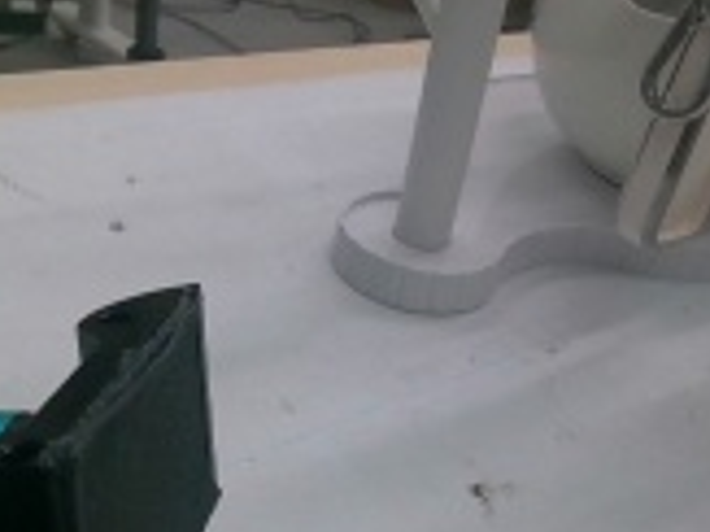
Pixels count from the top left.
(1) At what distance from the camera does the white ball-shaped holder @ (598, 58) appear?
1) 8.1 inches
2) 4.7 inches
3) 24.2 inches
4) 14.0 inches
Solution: 4
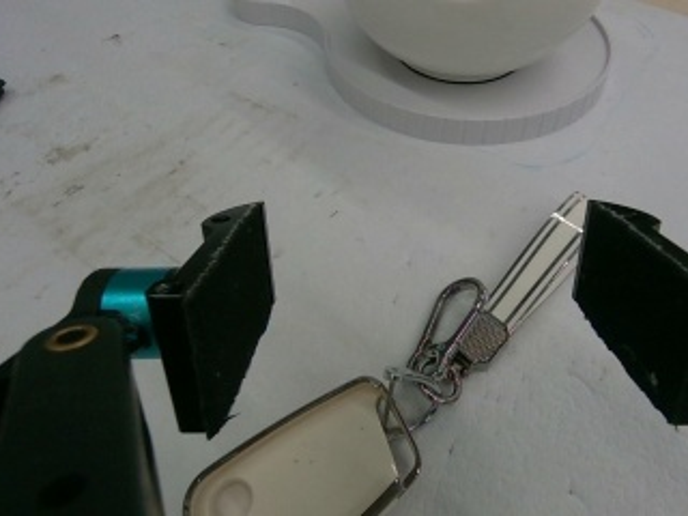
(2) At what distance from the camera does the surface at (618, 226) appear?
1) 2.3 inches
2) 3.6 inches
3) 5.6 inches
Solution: 2
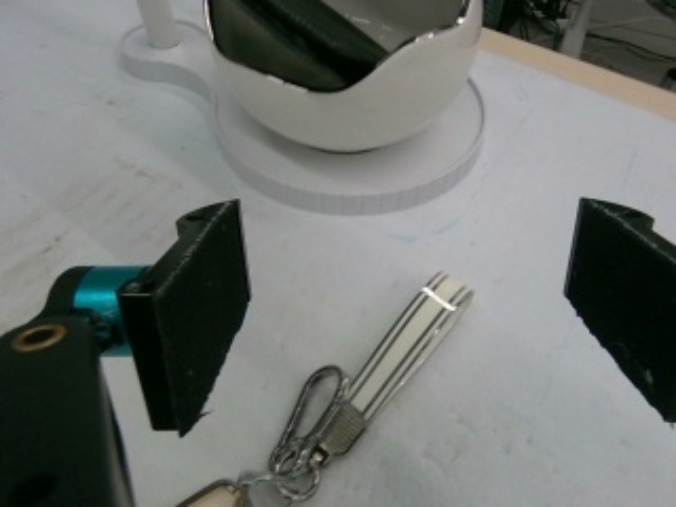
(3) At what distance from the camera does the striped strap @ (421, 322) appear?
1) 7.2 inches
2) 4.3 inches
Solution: 1
